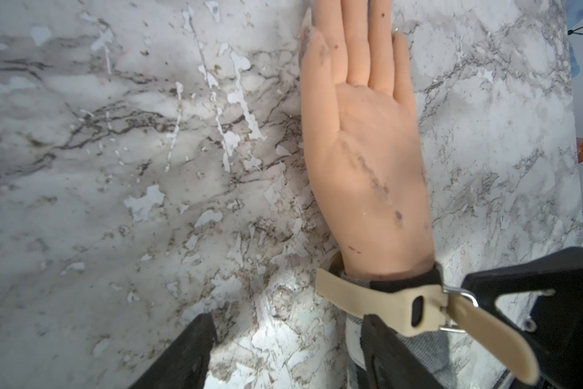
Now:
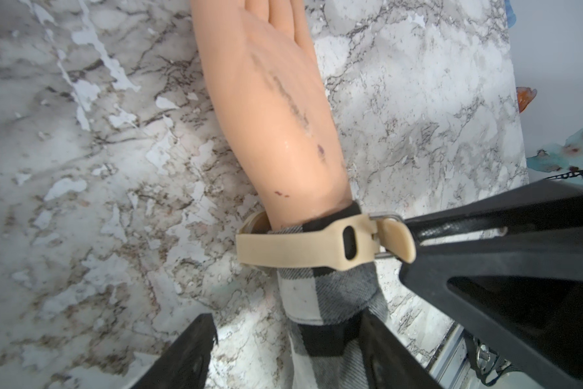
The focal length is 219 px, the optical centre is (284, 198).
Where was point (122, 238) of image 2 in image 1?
[240, 263]
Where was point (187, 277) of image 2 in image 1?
[281, 302]
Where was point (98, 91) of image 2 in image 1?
[238, 140]
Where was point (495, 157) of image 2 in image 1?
[551, 210]
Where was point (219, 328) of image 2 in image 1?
[299, 352]
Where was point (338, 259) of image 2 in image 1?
moved
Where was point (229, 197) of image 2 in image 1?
[319, 234]
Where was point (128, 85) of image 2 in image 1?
[259, 135]
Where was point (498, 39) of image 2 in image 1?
[561, 91]
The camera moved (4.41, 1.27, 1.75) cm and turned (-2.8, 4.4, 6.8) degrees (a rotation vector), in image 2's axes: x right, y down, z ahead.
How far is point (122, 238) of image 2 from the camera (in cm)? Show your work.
Same point in image 1: (240, 263)
Lens distortion: small
With the camera's turn undone = (240, 263) rotated by (2.8, -4.4, -6.8) degrees = (230, 258)
Parallax in x = 230 - 122 = 108 px
Pixels from centre = 230 - 284 = -54 px
Depth = (focal length * move right - pixels from centre * move ahead) / parallax = (219 * 4.41 - (-54) * 1.75) / 108 = (965.79 - (-94.5)) / 108 = 1060.29 / 108 = 9.8 cm
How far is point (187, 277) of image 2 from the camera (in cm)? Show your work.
Same point in image 1: (281, 302)
Lens distortion: small, but non-square pixels can throw off triangulation
Depth ≈ 11.2 cm
